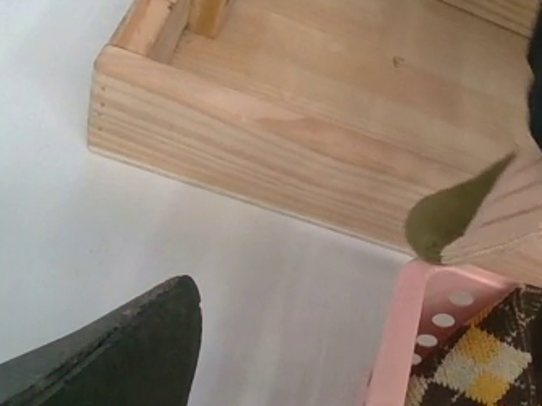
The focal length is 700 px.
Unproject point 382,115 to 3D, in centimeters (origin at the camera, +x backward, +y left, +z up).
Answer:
(-39.8, -6.5, 5.0)

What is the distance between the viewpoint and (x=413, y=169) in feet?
1.015

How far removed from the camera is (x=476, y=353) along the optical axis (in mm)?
231

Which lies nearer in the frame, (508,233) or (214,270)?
(508,233)

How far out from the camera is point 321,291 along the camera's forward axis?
1.054ft

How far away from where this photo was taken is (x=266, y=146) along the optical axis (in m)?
0.313

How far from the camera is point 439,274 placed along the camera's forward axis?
23.9 centimetres

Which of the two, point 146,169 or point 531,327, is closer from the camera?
point 531,327

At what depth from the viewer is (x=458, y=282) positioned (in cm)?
24.0

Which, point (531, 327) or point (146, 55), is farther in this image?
point (146, 55)

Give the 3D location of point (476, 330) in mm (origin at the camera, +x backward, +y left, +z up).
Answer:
(-233, -71, -45)

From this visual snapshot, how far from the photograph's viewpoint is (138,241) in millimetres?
317

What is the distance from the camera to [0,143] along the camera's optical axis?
331 mm

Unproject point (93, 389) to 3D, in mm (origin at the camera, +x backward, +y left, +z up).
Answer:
(-105, 24, -26)

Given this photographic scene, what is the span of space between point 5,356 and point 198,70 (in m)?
0.175

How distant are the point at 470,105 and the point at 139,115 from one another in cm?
21.2

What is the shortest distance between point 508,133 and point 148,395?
0.346 meters

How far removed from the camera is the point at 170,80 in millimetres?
305

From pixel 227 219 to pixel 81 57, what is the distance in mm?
115

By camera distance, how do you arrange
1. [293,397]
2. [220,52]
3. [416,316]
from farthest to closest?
[220,52] → [293,397] → [416,316]

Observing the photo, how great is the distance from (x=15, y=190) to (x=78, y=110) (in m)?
0.053

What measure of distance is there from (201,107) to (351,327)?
0.383 ft

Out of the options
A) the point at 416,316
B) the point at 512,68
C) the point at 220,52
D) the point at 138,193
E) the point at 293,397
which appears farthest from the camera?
the point at 512,68
